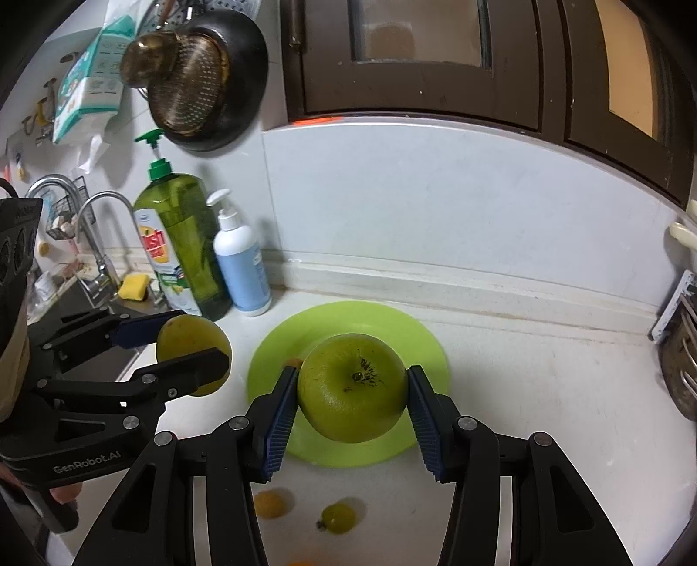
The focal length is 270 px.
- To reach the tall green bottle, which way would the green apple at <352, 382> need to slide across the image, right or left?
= left
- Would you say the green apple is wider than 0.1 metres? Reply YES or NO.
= NO.
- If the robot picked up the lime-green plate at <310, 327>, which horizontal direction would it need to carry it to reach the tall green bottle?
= left
